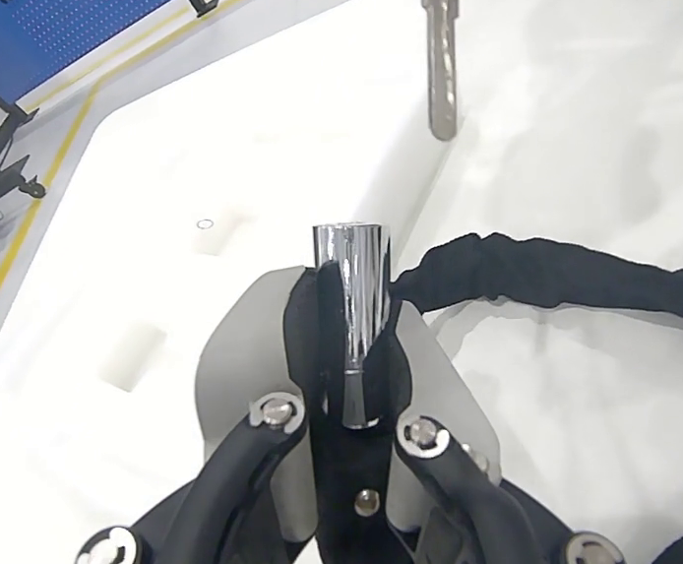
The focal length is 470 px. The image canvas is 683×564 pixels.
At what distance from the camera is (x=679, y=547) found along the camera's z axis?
13.4cm

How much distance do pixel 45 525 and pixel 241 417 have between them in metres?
0.25

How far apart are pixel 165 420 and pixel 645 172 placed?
263mm

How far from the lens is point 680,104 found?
250mm

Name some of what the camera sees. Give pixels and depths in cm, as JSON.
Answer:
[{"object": "table", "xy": [636, 82], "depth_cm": 27.3}]

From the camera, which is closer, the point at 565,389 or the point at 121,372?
the point at 565,389

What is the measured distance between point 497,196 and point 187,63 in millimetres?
2568

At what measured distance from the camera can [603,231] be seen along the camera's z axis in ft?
0.73

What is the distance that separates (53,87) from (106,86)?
0.59m

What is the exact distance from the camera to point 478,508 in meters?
0.07

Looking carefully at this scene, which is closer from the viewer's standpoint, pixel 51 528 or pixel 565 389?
pixel 565 389

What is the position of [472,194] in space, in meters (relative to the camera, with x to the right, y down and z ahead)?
(0.075, -0.050, 0.271)

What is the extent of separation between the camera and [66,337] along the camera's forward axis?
0.939 feet

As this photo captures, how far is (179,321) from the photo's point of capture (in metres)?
0.26

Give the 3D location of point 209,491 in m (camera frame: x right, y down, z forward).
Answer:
(-0.021, 0.032, 0.071)

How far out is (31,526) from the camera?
0.835ft

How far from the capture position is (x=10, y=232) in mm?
2215
